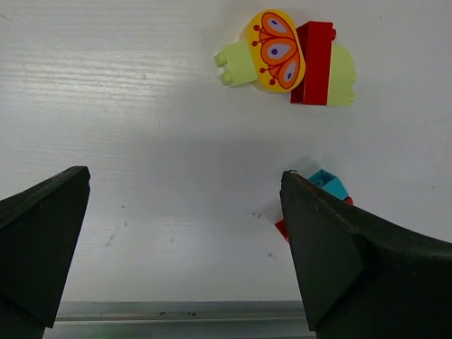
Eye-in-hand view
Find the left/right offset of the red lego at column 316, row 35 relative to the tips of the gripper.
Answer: It's 96 mm right.
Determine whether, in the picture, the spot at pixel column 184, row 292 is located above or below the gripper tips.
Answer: The spot at pixel column 184, row 292 appears below the gripper tips in the picture.
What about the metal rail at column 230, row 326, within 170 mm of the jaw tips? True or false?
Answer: false
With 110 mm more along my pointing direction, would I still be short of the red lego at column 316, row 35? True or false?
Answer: true
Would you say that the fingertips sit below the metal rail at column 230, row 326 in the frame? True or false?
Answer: False.
